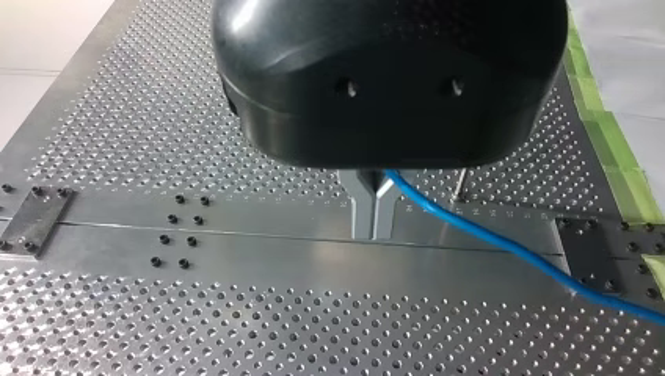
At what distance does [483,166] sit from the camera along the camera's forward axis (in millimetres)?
623

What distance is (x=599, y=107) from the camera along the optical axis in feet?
2.332

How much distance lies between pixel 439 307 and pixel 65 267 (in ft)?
1.308

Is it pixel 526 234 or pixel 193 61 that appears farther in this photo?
pixel 193 61

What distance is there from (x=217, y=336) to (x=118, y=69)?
0.495m

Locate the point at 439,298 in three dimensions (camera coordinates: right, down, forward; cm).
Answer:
(10.6, 10.0, 49.6)

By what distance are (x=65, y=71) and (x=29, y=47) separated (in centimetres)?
133.2

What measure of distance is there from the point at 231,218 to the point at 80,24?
154.1 cm

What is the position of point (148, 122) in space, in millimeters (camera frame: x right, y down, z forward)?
(-265, -112, 668)

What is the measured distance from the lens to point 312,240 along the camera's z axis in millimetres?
542

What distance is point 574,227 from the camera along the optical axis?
55.6 cm

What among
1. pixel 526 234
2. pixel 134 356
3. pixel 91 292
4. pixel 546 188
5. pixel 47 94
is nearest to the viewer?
pixel 134 356

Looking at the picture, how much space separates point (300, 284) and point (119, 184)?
269 millimetres

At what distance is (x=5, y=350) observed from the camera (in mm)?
451

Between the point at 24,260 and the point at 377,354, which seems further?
the point at 24,260

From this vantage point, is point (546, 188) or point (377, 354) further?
point (546, 188)

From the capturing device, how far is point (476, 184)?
60.3 cm

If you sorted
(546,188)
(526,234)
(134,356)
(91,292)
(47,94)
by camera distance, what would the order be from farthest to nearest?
(47,94) > (546,188) > (526,234) > (91,292) > (134,356)

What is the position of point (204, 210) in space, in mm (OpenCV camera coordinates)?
(-158, 9, 567)

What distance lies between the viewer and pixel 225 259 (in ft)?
1.711

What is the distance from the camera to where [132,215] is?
0.559 metres

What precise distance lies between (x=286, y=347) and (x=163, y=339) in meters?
0.118

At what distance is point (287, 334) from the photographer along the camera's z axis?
0.467 m
